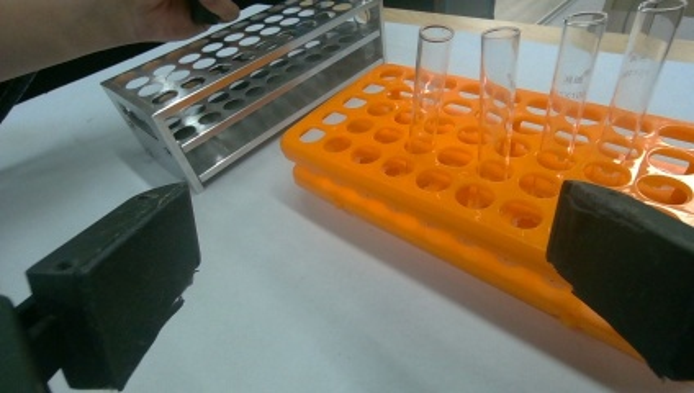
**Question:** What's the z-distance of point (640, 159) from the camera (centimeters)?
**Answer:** About 17.3 centimeters.

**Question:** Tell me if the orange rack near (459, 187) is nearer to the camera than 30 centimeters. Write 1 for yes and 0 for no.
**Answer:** 1

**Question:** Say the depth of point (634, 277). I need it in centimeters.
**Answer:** Roughly 6.7 centimeters.

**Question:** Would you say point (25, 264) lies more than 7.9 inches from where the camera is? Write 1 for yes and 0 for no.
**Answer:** 1

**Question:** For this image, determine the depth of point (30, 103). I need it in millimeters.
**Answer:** Approximately 466 millimeters.

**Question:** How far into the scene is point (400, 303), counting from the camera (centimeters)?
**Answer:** 19.1 centimeters, roughly.

